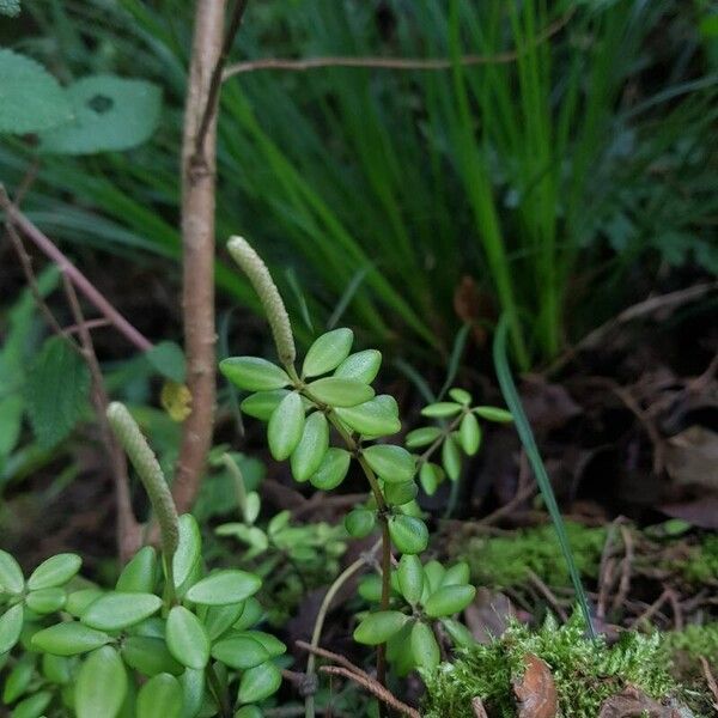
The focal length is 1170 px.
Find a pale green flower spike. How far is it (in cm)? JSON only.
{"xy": [147, 474], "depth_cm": 30.8}
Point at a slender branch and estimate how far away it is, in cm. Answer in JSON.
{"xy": [395, 60], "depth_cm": 48.9}
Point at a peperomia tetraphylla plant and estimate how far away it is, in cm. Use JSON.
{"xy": [360, 431], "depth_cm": 32.9}
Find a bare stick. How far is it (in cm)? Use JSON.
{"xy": [113, 446], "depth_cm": 45.7}
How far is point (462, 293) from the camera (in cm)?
54.3
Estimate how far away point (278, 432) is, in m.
0.323
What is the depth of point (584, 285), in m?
0.557
